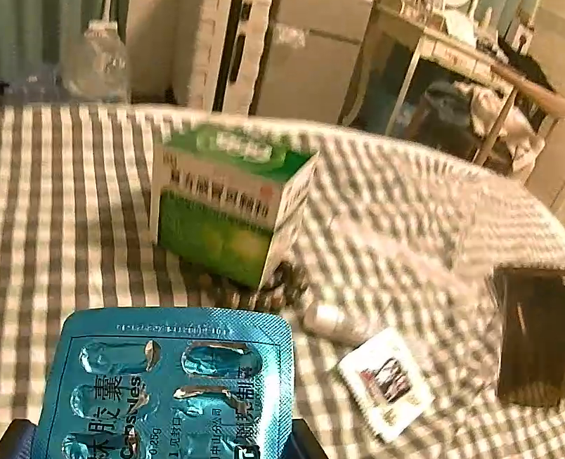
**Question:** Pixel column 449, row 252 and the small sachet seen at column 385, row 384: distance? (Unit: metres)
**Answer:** 0.186 metres.

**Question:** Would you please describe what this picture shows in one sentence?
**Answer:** A blister pack is held up close to the camera above a cloth-covered surface with a green and white box, a small square packet and a few other small items, with furniture in the background.

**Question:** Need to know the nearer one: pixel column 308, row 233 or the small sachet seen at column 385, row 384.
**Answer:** The small sachet seen at column 385, row 384.

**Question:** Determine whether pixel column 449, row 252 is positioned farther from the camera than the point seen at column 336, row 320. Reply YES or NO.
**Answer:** YES.

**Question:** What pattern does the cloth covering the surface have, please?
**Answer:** It has a dark and white checked pattern.

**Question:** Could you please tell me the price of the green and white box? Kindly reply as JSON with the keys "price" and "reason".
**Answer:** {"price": null, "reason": "The price can't be told from the photo."}

